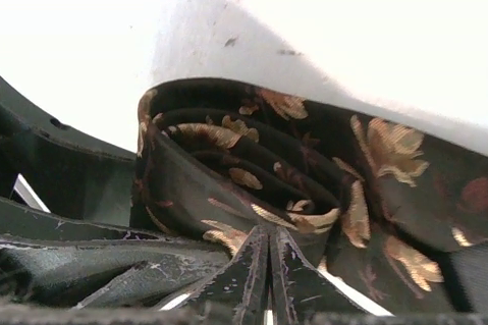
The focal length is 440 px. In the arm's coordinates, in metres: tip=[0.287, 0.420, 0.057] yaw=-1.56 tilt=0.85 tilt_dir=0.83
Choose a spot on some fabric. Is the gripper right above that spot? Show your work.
Fabric: at (384, 197)
Where the gripper would land: (322, 204)
Error right in the picture ≈ 0.023 m
Error up in the picture ≈ 0.007 m
Picture right, in the arm's axes = (cos(yaw), sin(yaw)) = (cos(-1.56), sin(-1.56)) = (0.011, -1.000)
Picture up, in the arm's axes = (-sin(yaw), cos(yaw)) = (1.000, 0.011)
Move = error right × picture right + error up × picture up = 0.023 × (0.011, -1.000) + 0.007 × (1.000, 0.011) = (0.007, -0.023) m
New position = tip + move = (0.287, 0.420) + (0.007, -0.023) = (0.294, 0.397) m
Distance to move = √(0.007² + (-0.023)²) = 0.024 m
Lined up (within 0.02 m)? 0.024 ≥ 0.02, so no
